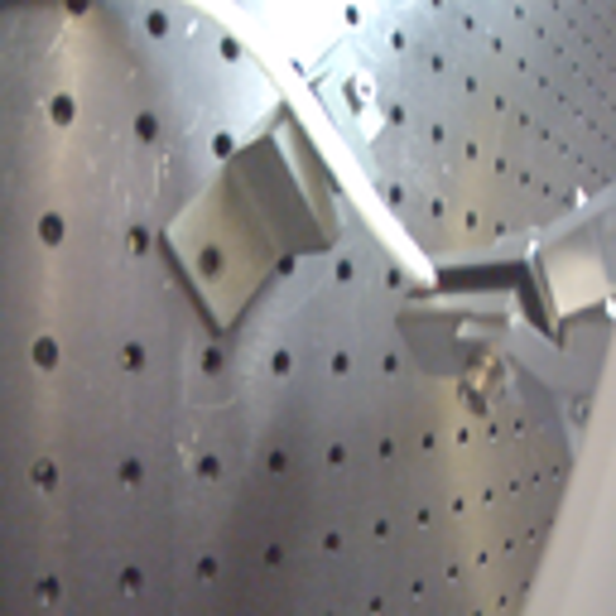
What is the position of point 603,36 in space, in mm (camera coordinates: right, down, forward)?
(234, -166, 339)

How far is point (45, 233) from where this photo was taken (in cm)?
13.2

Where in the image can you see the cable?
(339,156)

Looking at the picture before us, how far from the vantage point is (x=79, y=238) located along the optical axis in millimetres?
124

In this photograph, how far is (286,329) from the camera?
0.16 m

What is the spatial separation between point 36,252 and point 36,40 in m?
0.04

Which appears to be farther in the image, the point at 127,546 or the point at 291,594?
the point at 291,594

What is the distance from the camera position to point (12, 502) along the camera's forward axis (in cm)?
11.3

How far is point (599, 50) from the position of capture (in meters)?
0.33

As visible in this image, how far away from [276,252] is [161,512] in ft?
0.23

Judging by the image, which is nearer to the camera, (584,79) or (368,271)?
(368,271)

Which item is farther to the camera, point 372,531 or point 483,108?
point 483,108

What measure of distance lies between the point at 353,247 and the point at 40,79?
0.11 m

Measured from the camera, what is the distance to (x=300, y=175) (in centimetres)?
13.3

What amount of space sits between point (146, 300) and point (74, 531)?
5.3 cm

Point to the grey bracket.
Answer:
[243,214]

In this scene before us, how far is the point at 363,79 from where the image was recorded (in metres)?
0.17

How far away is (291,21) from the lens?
163 millimetres

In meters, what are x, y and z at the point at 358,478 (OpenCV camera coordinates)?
(0.017, 0.047, 0.183)
